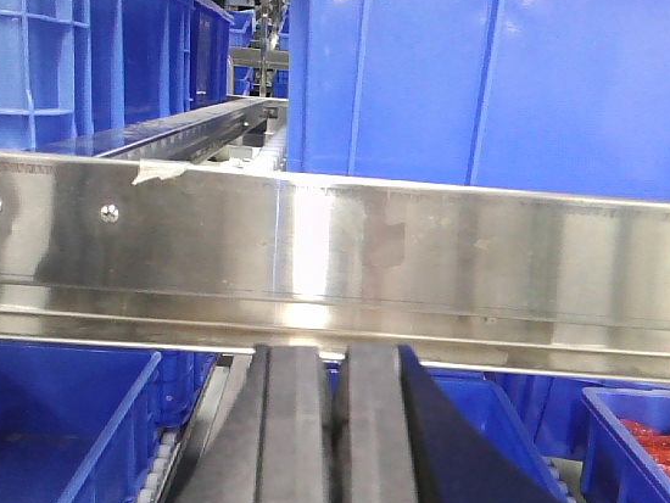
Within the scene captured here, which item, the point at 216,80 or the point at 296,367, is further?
the point at 216,80

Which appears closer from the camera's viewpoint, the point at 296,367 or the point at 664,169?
the point at 296,367

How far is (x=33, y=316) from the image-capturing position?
31.5 cm

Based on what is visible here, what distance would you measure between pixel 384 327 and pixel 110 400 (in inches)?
28.65

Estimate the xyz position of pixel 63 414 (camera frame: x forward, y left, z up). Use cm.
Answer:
(93.1, 41.1, -24.8)

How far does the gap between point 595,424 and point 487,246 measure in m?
0.734

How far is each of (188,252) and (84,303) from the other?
0.062 m

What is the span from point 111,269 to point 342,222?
0.119 meters

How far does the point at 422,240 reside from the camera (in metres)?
0.306

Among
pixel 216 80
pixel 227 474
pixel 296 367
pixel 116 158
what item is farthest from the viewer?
pixel 216 80

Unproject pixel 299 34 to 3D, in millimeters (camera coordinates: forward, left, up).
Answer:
(317, 19, 116)

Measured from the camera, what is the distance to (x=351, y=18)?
298 mm

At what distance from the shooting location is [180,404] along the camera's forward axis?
0.962 meters

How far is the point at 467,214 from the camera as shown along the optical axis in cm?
30.4

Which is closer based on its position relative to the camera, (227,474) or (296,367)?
(227,474)

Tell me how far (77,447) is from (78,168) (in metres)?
0.735

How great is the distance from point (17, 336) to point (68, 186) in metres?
0.088

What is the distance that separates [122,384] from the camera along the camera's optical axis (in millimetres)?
915

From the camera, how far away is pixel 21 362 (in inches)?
35.77

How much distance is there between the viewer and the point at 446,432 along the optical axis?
0.086 meters

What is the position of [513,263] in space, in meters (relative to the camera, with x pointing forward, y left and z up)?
(0.311, -0.092, -0.006)

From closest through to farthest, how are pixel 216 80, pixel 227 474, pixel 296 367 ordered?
1. pixel 227 474
2. pixel 296 367
3. pixel 216 80

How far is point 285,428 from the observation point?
9.1 cm
